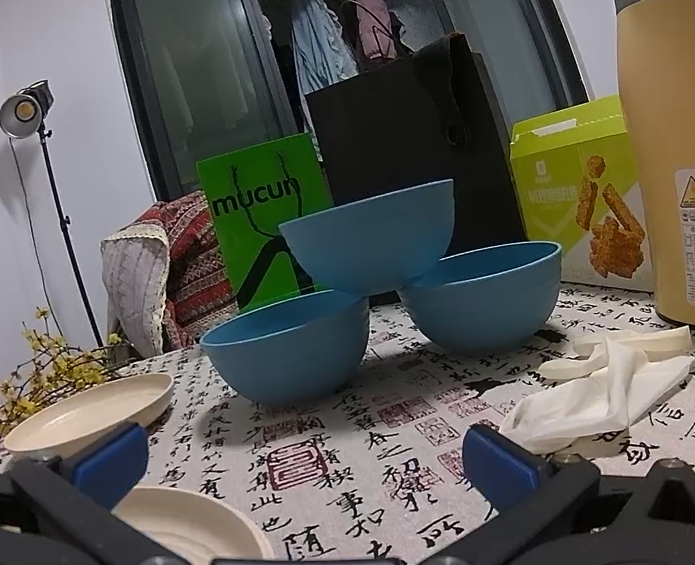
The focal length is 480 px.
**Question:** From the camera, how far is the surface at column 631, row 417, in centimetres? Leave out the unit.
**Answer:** 22.6

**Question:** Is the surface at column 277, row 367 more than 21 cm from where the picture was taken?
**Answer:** yes

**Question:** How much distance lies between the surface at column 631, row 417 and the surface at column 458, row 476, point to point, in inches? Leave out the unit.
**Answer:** 4.1

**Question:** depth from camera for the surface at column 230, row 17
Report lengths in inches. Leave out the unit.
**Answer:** 83.6

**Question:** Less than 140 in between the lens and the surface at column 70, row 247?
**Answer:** yes

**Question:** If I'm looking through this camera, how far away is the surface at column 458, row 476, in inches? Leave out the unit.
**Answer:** 9.3

